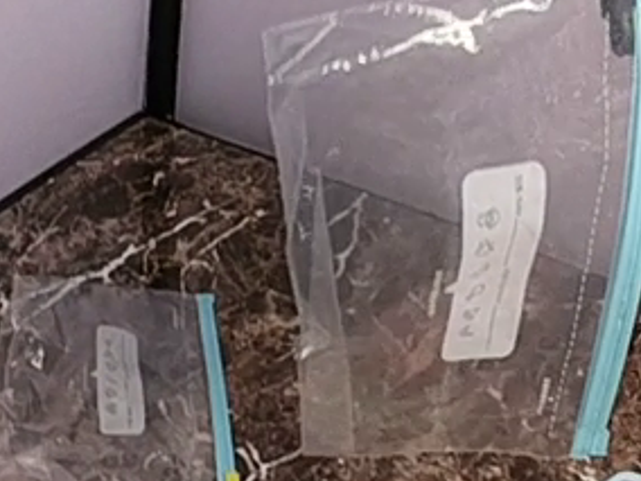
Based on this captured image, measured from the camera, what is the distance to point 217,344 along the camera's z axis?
636mm

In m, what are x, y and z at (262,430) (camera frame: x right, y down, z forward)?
(-0.043, 0.143, 0.571)

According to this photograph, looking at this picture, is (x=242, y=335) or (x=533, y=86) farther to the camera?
(x=242, y=335)

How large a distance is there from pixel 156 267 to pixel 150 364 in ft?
0.431

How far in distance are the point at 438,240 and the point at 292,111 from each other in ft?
0.193

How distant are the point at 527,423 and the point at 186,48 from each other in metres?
0.803

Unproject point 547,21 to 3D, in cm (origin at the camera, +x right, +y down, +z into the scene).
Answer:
(6.6, -6.2, 21.1)

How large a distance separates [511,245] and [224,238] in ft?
1.802

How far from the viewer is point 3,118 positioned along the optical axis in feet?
2.425

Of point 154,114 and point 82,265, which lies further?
point 154,114

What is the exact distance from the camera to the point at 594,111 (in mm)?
222

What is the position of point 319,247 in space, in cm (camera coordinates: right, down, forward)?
(0.0, 0.2, 23.2)

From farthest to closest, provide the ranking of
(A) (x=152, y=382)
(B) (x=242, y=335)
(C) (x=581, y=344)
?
(B) (x=242, y=335) > (A) (x=152, y=382) > (C) (x=581, y=344)

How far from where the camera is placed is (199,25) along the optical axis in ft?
3.110

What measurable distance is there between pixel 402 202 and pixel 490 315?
52mm

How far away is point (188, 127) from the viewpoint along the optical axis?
0.931 metres

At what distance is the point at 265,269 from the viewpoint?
0.731m

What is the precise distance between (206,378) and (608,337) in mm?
399

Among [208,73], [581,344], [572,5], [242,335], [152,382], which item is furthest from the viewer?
[208,73]

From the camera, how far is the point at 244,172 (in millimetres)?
864

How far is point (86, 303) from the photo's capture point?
63.2 centimetres

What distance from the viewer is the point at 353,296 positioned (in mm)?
239

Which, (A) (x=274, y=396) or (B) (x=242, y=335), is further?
(B) (x=242, y=335)
